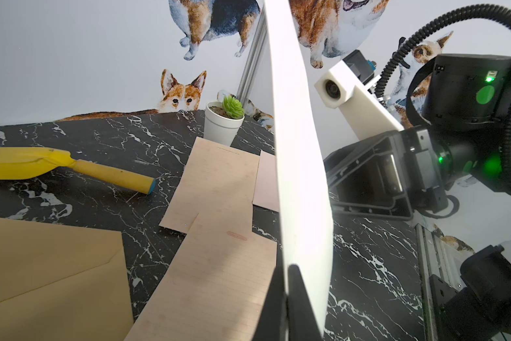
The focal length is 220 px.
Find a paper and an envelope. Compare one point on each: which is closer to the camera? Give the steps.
Paper: at (217, 184), depth ≈ 42.3 cm
Envelope: at (56, 303), depth ≈ 20.8 cm
Compare the depths: 20.8 < 42.3
Closer: envelope
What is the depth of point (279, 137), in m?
0.09
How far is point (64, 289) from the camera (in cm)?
21.8
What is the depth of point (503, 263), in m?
0.33
